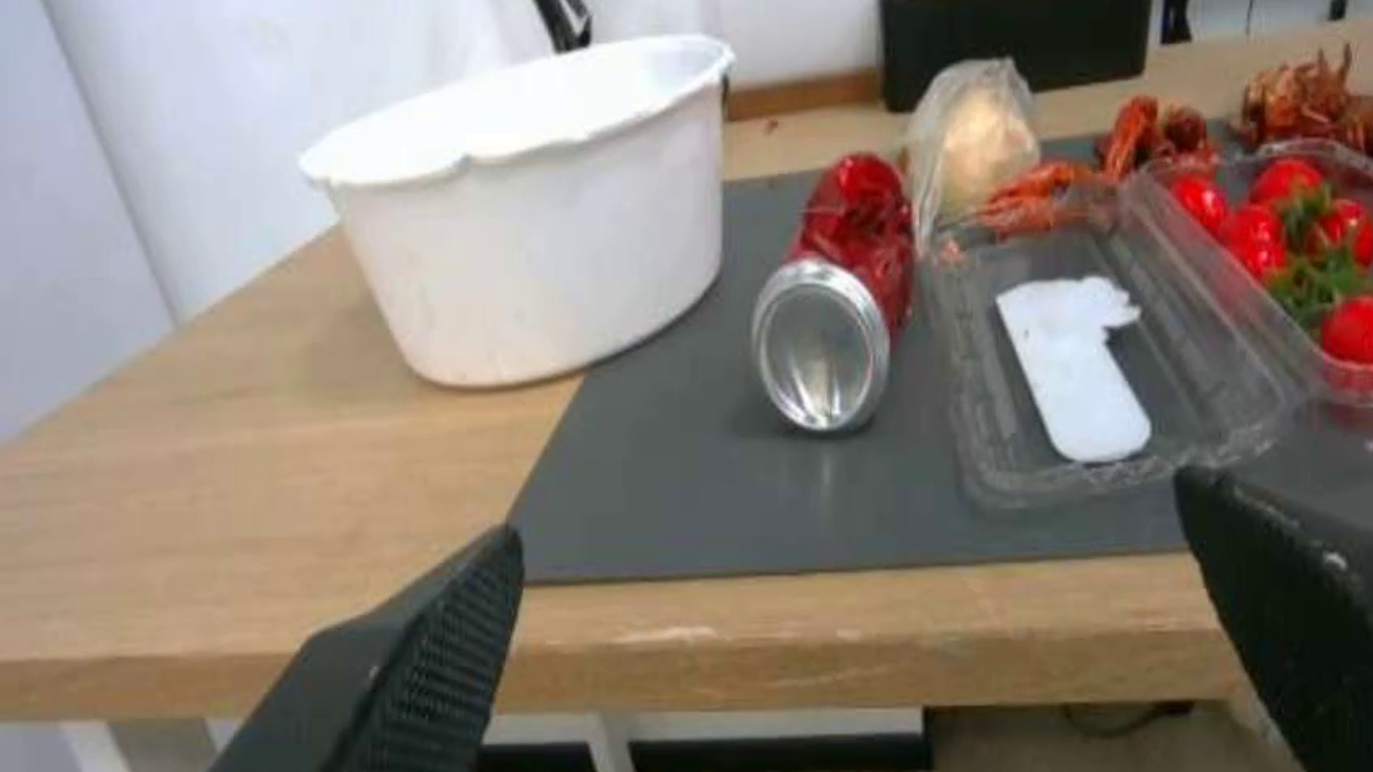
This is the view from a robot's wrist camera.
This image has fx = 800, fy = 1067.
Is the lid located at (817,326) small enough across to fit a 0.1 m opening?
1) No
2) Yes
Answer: 2) Yes
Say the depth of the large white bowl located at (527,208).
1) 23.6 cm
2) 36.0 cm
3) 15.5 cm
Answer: 2) 36.0 cm
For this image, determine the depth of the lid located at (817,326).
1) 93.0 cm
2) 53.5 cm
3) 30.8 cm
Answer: 3) 30.8 cm
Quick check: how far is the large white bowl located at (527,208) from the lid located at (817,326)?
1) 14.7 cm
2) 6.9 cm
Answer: 1) 14.7 cm
